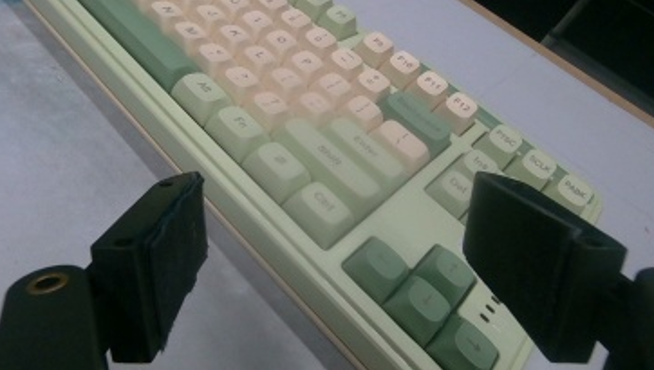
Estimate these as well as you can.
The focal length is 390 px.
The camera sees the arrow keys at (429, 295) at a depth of 133 millimeters.
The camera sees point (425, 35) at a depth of 342 millimeters.
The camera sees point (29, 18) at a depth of 192 millimeters.
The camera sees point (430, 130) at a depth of 186 millimeters.
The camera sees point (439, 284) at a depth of 140 millimeters.
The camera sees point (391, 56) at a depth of 219 millimeters.
